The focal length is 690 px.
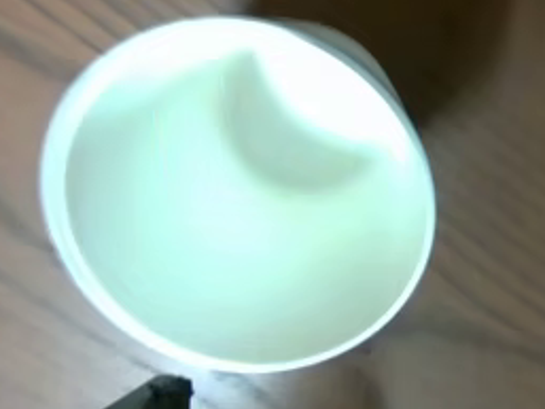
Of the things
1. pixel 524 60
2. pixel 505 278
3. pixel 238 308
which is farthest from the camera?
pixel 505 278

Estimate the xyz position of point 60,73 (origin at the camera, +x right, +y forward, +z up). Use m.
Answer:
(-0.063, 0.229, 0.041)

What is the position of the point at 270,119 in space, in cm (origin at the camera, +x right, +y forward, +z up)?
(0.0, 20.6, 2.5)

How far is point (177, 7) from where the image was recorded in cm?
21.4

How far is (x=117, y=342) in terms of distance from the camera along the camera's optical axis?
26.1 centimetres

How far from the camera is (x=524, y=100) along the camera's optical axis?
0.666ft

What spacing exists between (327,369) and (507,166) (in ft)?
0.320

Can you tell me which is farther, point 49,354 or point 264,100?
point 49,354

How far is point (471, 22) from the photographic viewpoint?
19.8 centimetres

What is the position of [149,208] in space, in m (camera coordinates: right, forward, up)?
(-0.026, 0.164, -0.001)

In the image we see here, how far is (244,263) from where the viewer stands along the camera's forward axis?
172mm

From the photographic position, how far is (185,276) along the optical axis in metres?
0.162

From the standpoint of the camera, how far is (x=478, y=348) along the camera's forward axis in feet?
0.776

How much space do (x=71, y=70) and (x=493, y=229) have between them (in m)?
0.142

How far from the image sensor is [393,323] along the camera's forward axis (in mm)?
239

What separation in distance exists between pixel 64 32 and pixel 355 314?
5.24 inches

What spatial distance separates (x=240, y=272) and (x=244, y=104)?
5.6 centimetres

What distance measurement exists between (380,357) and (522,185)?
80 millimetres

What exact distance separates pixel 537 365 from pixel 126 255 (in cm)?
15.4

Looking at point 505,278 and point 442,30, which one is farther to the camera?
point 505,278

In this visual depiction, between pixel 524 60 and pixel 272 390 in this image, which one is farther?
pixel 272 390

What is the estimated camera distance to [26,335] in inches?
10.50

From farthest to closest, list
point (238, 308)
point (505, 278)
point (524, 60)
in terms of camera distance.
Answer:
point (505, 278) → point (524, 60) → point (238, 308)
